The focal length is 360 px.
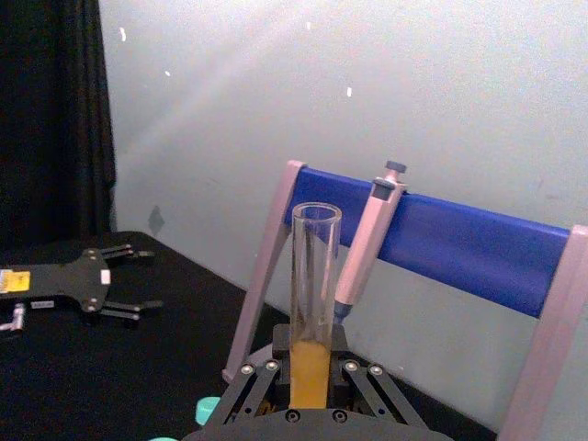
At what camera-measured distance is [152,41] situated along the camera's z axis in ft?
2.442

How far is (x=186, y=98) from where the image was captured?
2.290 ft

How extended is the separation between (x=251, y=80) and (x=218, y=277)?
0.365 metres

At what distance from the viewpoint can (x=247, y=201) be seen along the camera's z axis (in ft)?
2.085

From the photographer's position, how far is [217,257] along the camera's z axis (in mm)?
714

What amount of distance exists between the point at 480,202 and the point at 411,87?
155mm

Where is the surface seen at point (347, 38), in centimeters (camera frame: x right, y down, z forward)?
(7.3, -23.7, 46.6)

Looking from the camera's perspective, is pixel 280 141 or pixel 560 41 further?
pixel 280 141

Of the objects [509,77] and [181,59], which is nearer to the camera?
[509,77]

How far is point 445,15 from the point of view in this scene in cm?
38.7

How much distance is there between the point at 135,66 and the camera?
79.6 cm

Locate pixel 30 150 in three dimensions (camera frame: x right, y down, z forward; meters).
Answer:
(-0.608, -0.165, 0.835)

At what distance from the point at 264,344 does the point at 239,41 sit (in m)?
0.479

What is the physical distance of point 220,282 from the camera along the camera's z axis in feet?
2.228

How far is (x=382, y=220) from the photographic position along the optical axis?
31.7 cm

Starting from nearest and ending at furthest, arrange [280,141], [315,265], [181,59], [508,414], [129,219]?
[315,265]
[508,414]
[280,141]
[181,59]
[129,219]

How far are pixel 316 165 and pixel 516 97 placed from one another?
25.8 cm

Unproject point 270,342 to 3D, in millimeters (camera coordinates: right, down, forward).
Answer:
(-31, 178, 529)

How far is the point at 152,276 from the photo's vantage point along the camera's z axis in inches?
26.40

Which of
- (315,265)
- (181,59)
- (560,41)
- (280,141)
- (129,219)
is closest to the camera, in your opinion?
(315,265)

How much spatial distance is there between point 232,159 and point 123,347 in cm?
34.5

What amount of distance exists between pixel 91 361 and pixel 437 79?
0.530 meters

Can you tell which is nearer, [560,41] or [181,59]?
[560,41]
